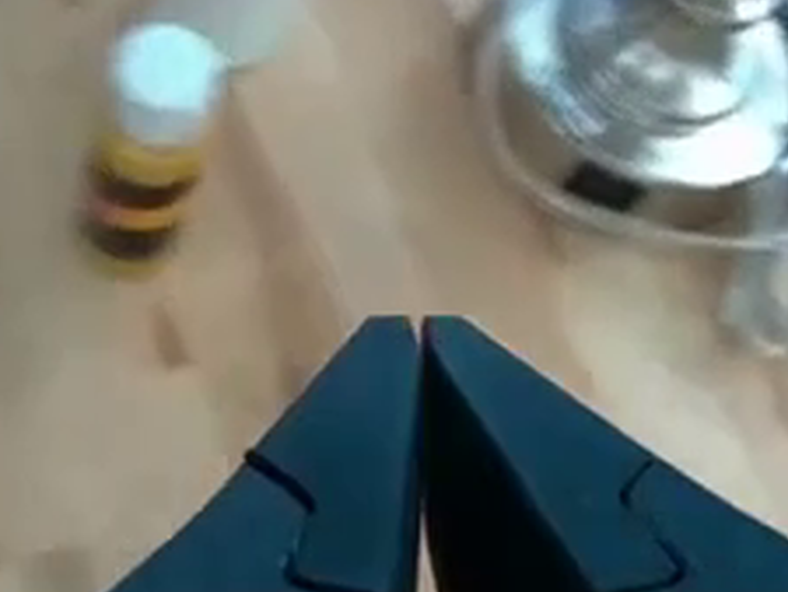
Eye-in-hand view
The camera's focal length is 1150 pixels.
Would the yellow bottle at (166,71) be narrow enough for fingers opened to 10 millimeters? Answer yes or no. no
Which side of the image should the yellow bottle move toward to become horizontally centred? right
